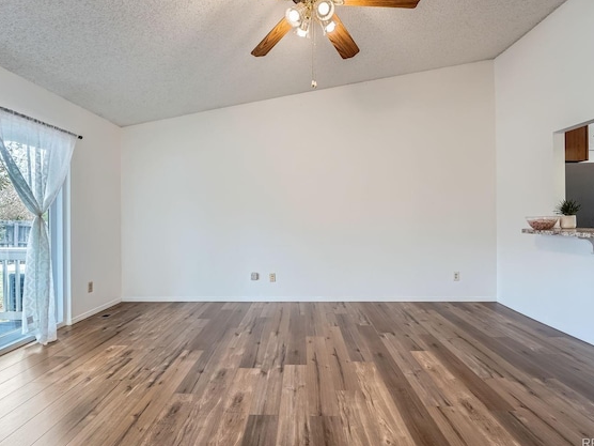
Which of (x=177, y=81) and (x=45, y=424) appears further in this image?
(x=177, y=81)

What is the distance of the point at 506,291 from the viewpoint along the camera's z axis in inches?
151

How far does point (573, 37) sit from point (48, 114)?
5.23 m

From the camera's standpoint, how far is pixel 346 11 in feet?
8.82

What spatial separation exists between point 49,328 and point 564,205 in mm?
5089

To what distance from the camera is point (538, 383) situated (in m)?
2.02

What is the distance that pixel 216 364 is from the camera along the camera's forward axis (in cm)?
243

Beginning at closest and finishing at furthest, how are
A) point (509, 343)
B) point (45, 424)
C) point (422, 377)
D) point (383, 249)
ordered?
point (45, 424) < point (422, 377) < point (509, 343) < point (383, 249)

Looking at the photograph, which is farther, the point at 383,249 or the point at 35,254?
the point at 383,249

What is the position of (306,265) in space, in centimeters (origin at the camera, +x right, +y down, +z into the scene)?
(14, 60, 424)

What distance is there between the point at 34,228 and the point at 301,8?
307 cm

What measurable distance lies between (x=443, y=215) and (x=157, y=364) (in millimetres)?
3774

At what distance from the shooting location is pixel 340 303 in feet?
13.5

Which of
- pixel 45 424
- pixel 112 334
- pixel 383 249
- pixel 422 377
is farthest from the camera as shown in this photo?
pixel 383 249

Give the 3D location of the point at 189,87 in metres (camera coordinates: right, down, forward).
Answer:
(-1.25, -1.59, 3.58)

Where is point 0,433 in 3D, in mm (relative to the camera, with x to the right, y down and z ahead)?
(-1614, 1150, 1704)

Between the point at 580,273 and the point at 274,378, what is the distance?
2990 mm

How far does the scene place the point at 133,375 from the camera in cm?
228

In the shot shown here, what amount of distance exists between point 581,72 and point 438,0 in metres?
1.49

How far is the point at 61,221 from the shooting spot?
135 inches

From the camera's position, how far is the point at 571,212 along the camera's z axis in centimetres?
274

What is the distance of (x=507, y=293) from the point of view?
381 cm

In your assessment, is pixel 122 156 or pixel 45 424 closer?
pixel 45 424
